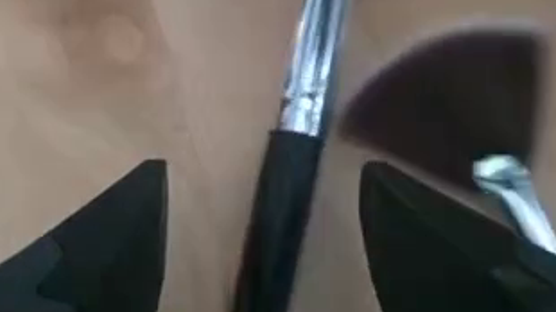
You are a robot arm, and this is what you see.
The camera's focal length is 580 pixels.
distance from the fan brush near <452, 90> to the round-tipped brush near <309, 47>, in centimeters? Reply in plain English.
From the fan brush near <452, 90> to the round-tipped brush near <309, 47> it is 3.5 centimeters.
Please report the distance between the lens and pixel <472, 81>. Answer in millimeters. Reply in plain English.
The range from the camera to pixel <472, 81> is 142 millimeters.
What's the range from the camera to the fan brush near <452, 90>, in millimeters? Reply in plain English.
The range from the camera to the fan brush near <452, 90> is 141 millimeters.
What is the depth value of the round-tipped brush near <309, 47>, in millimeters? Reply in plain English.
The depth of the round-tipped brush near <309, 47> is 139 millimeters.
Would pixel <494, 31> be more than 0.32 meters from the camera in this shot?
nope
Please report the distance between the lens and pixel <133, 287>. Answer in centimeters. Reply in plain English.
From where the picture was taken, pixel <133, 287> is about 7.6 centimeters away.
